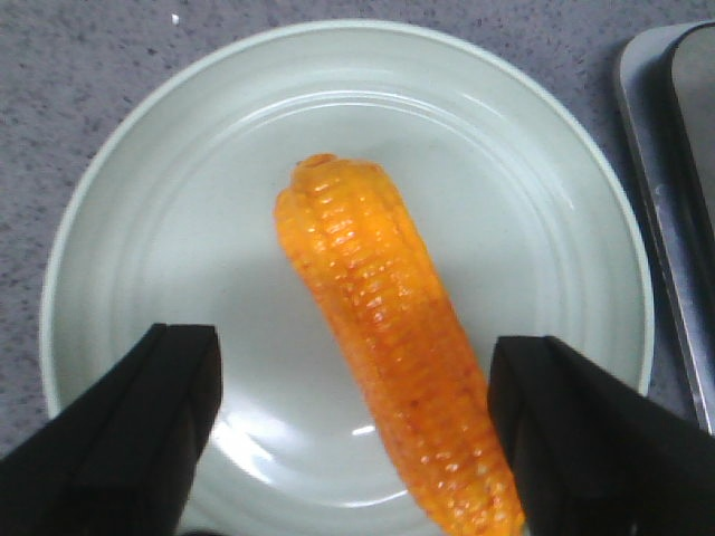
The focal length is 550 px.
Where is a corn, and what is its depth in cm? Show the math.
Location: (349, 237)
Edges: (354, 375), (458, 323)
Size in pixels = sqrt((458 - 354)**2 + (375 - 323)**2) = 116 px
Actual size ~ 3.6 cm
Distance = focal length * actual size / size in pixels = 550 * 3.6 / 116 = 17.1 cm
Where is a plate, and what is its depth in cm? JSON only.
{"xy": [520, 209], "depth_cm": 21.4}
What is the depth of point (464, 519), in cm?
15.2
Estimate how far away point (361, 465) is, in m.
0.20
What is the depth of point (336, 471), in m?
0.19
